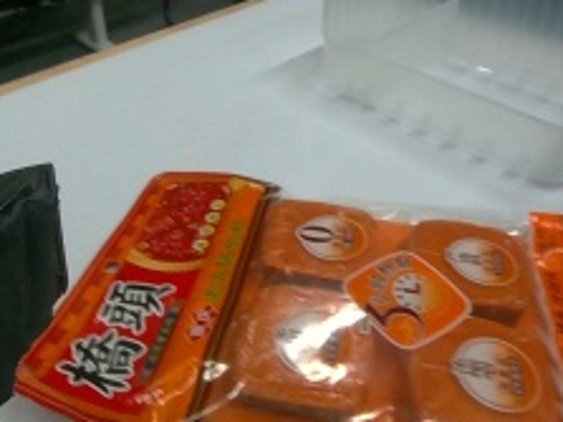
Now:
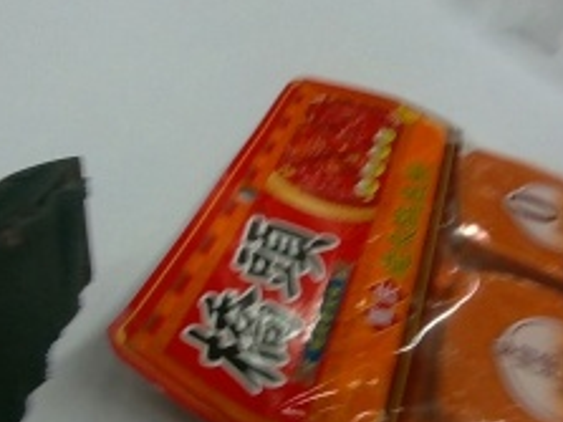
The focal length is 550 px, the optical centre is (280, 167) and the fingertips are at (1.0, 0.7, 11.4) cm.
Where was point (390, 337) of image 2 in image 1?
[202, 342]
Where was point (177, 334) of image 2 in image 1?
[53, 369]
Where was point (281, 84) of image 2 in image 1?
[146, 182]
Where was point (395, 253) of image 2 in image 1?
[213, 287]
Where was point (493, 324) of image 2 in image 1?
[275, 318]
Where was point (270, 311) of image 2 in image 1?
[123, 343]
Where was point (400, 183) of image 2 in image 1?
[223, 237]
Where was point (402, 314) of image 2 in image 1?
[212, 326]
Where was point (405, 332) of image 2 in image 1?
[212, 337]
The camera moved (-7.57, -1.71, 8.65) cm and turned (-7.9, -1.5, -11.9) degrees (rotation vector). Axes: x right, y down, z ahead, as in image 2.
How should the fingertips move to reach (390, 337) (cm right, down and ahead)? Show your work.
Same point in image 1: (202, 342)
Lens distortion: small
With the camera's turn undone = (202, 342) rotated by (7.9, 1.5, 11.9) degrees = (193, 244)
Disparity in x = 193 - 390 = -197 px
Pixels from centre = 193 - 280 = -87 px
Depth = (focal length · move right - pixels from centre · move ahead) / disparity = (550 · (-7.57) - (-87) · 8.65) / (-197) = (-4163.5 - (-752.55)) / (-197) = -3410.95 / (-197) = 17.3 cm
Right of the camera = (x - centre x) · depth / focal length = (390 - 280) · 17.3 / 550 = 3.5 cm
Down from the camera = (y - centre y) · depth / focal length = (337 - 167) · 17.3 / 550 = 5.3 cm
From the fingertips = (right, down, depth) - fingertips = (3.5, 5.3, 17.3) - (1.0, 0.7, 11.4) = (2.5, 4.6, 5.9) cm
Is that point where the fingertips would close? no
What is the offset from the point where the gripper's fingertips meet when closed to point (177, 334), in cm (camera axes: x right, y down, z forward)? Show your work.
Same point in image 1: (53, 369)
Lens distortion: small
With the camera's turn undone = (53, 369) rotated by (7.9, 1.5, 11.9) degrees = (50, 239)
Disparity in x = 50 - 177 = -127 px
Pixels from centre = 50 - 280 = -230 px
Depth = (focal length · move right - pixels from centre · move ahead) / disparity = (550 · (-7.57) - (-230) · 8.65) / (-127) = (-4163.5 - (-1989.5)) / (-127) = -2174 / (-127) = 17.1 cm
Right of the camera = (x - centre x) · depth / focal length = (177 - 280) · 17.1 / 550 = -3.2 cm
Down from the camera = (y - centre y) · depth / focal length = (334 - 167) · 17.1 / 550 = 5.2 cm
From the fingertips = (right, down, depth) - fingertips = (-3.2, 5.2, 17.1) - (1.0, 0.7, 11.4) = (-4.2, 4.5, 5.7) cm
Is that point where the fingertips would close? no
